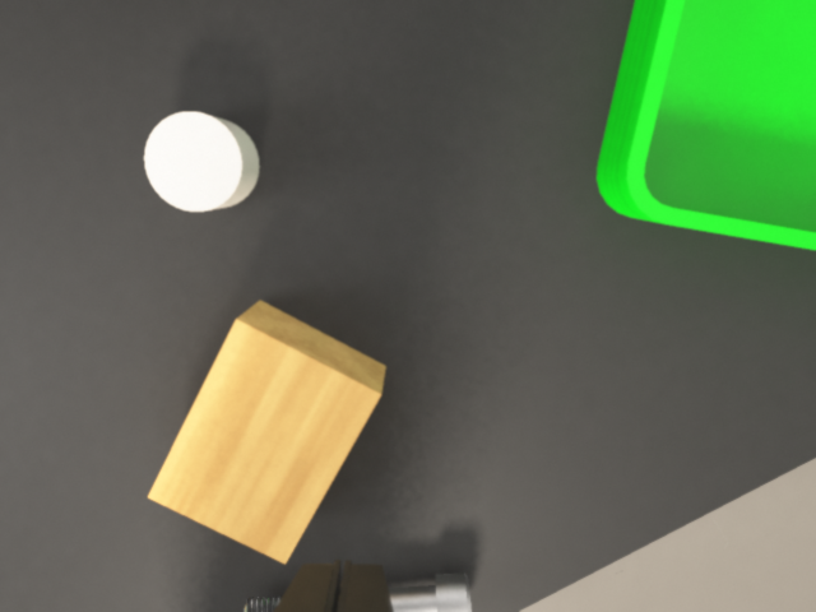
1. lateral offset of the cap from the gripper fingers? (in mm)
29 to the left
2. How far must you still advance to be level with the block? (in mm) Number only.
21
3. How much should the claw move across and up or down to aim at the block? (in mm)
17 to the left, 20 up
